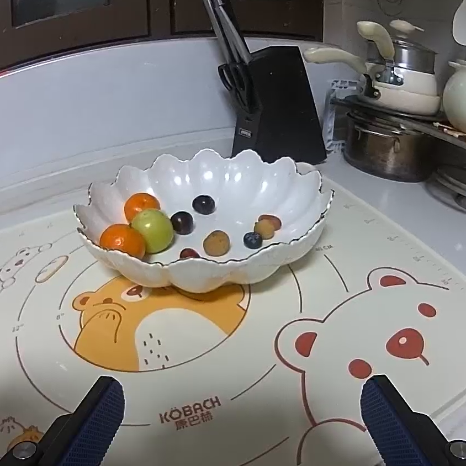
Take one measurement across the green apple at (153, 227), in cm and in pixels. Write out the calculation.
True size ≈ 4.9 cm
Edges: (143, 210), (166, 248)
Apparent size = √((166 − 143)² + (248 − 210)²) = 44 px
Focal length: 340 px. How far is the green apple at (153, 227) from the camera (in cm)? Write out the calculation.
Depth = focal length × true size ÷ apparent size = 340 × 4.9 ÷ 44 = 37.9 cm
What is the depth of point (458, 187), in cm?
46.5
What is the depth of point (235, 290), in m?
0.339
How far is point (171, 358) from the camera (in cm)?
27.1
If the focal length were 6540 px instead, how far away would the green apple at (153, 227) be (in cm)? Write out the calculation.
Depth = focal length × true size ÷ apparent size = 6540 × 4.9 ÷ 44 = 728.3 cm
